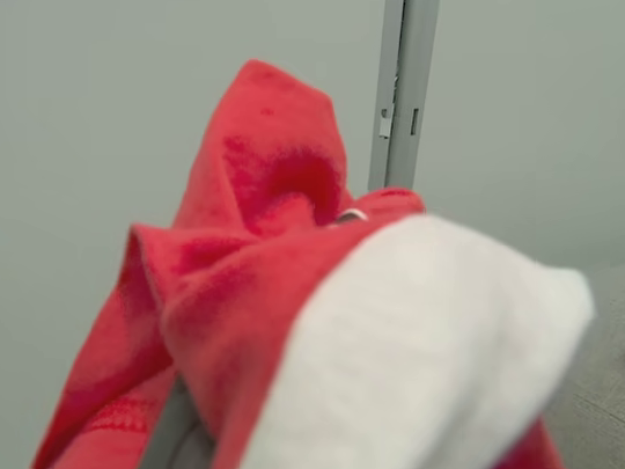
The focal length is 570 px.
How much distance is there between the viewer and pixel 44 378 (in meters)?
0.582

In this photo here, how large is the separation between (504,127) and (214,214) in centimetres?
83.8

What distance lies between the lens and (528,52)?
32.97 inches

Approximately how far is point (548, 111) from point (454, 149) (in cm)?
18.4

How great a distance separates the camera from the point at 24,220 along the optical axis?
52.3cm

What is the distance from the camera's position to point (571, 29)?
87.0 centimetres

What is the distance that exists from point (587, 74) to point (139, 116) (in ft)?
2.306

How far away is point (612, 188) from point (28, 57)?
3.231 feet

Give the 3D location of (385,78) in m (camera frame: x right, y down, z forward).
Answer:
(0.089, -0.192, 0.728)

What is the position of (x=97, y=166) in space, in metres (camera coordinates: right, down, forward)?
(-0.213, -0.069, 0.548)

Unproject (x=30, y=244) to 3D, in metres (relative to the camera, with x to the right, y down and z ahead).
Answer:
(-0.279, 0.009, 0.532)

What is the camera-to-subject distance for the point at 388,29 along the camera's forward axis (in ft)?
2.313

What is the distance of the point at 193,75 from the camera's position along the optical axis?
579 millimetres

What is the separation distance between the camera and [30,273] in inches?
21.27

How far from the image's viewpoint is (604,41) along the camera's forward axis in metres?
0.919

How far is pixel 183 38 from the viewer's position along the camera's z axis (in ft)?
1.840
